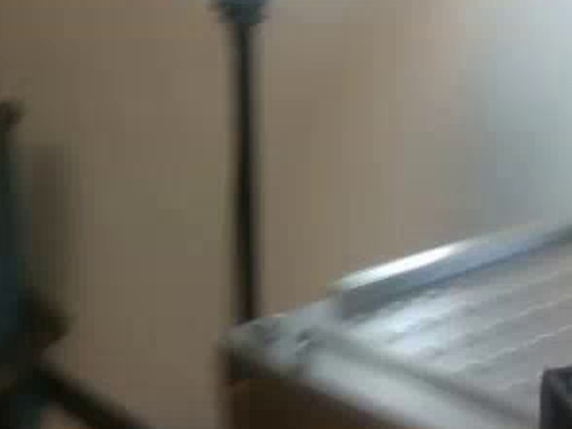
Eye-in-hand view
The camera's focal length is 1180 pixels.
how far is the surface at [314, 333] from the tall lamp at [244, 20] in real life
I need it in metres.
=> 0.92m
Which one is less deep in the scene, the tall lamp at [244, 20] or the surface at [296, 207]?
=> the tall lamp at [244, 20]
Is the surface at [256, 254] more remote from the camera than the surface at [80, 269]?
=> no
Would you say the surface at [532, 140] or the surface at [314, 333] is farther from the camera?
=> the surface at [532, 140]
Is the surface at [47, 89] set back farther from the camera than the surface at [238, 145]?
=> yes
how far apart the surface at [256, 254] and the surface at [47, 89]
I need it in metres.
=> 1.09m
